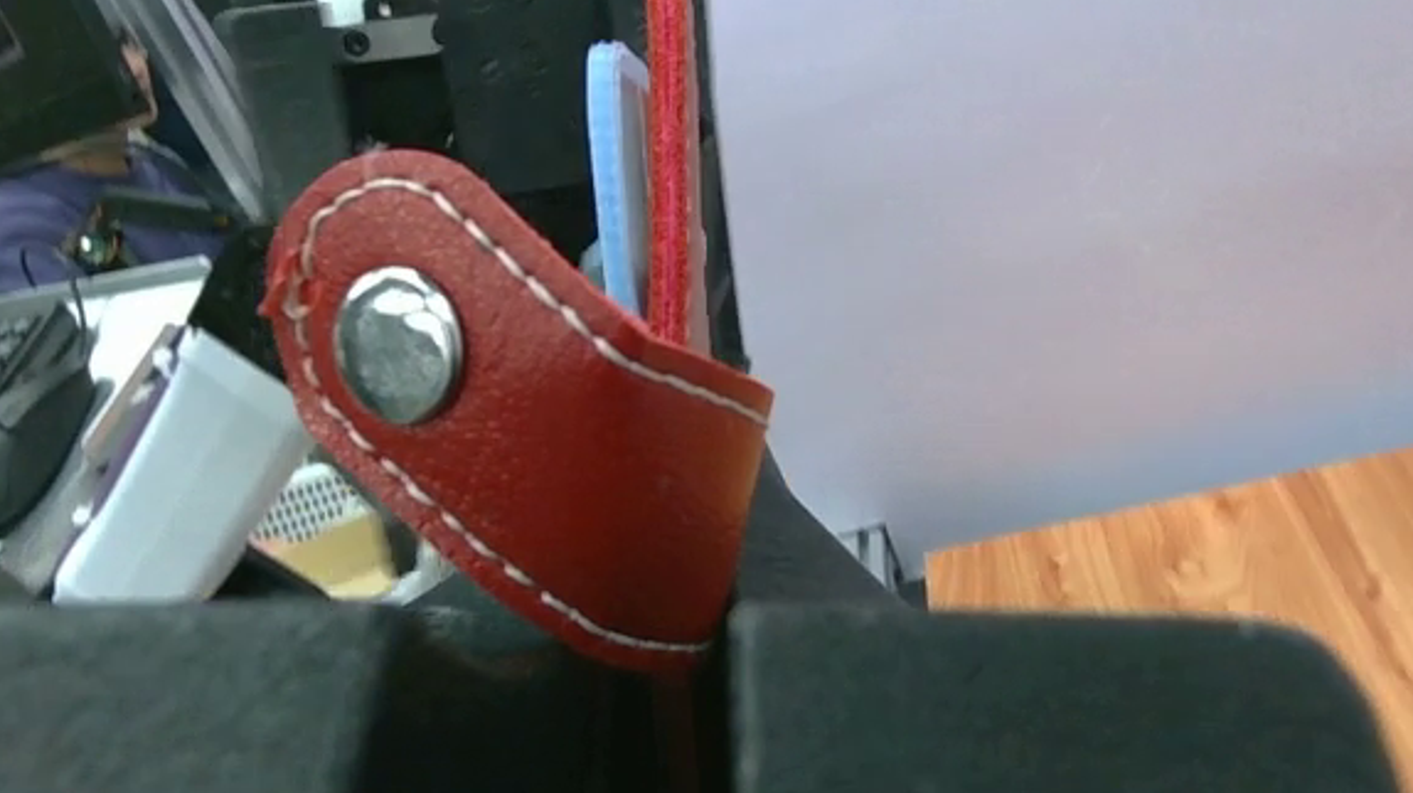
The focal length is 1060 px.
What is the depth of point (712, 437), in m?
0.07
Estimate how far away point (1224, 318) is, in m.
0.69
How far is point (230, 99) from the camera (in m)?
0.67
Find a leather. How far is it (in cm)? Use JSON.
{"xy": [574, 474], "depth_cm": 7.1}
